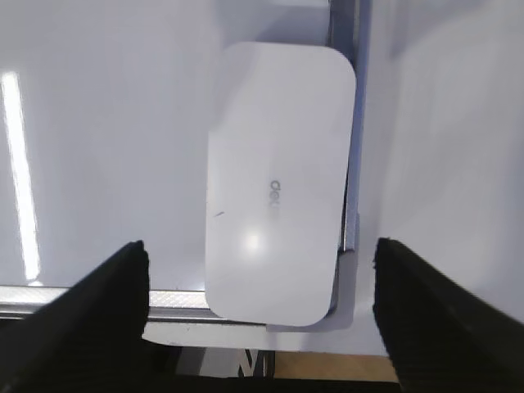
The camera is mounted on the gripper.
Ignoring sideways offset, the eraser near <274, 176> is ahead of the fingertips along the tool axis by 6 cm.
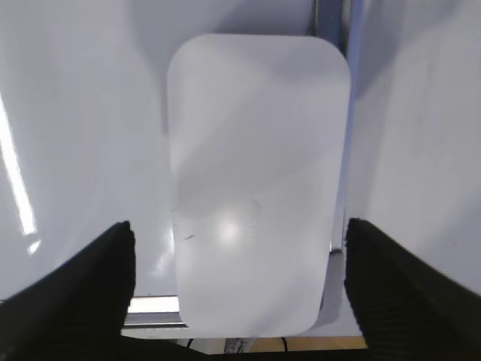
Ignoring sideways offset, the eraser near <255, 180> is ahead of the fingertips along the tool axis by 2 cm.
